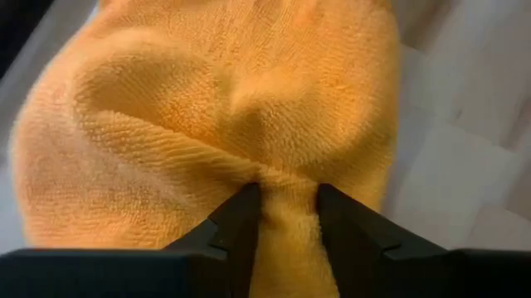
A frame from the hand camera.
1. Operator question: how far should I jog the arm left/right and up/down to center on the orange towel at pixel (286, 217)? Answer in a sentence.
The end effector points straight at the orange towel at pixel (286, 217) after shifting 0.003 m to the left and 0.001 m down.
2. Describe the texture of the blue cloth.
The cloth is orange, not blue; it looks like soft terry.
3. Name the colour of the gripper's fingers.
Black
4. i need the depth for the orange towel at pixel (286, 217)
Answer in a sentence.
The orange towel at pixel (286, 217) has a depth from the camera of 0.099 m.
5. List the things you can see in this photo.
An orange towel, two dark gripper fingers and a pale greyish surface with a wood-like pattern are in view.
